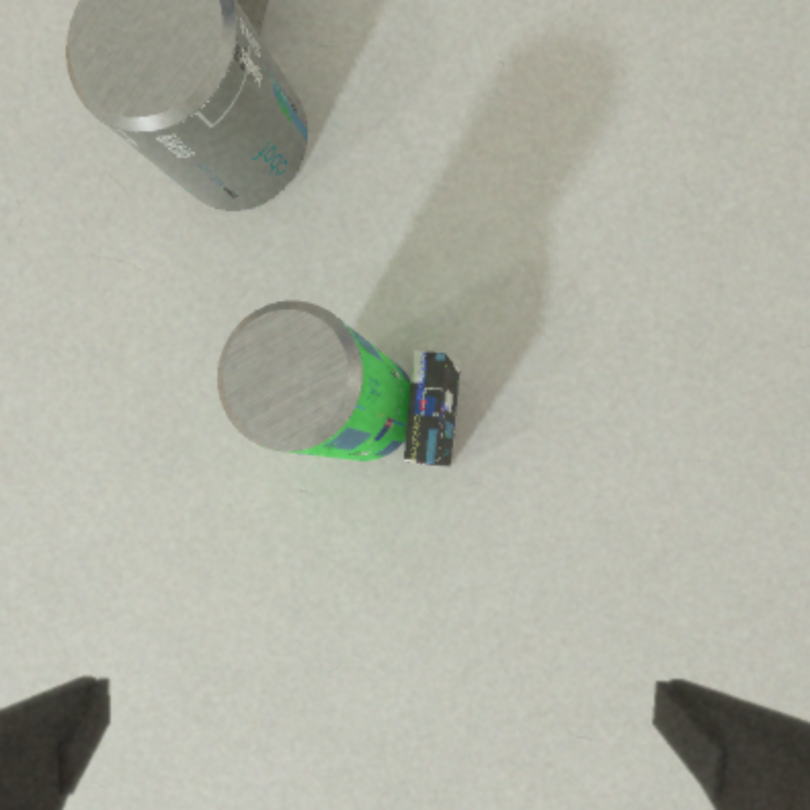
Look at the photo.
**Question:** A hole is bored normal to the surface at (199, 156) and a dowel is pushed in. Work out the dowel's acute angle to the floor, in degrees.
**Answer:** 0

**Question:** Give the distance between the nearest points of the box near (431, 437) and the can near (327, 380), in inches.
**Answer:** 0.2

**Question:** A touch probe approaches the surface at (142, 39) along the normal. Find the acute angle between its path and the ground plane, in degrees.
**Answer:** 90

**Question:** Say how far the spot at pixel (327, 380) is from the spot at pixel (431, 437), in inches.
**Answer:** 3.1

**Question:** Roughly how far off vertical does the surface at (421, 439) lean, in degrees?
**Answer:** 90

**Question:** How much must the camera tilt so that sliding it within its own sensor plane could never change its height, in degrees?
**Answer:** 11

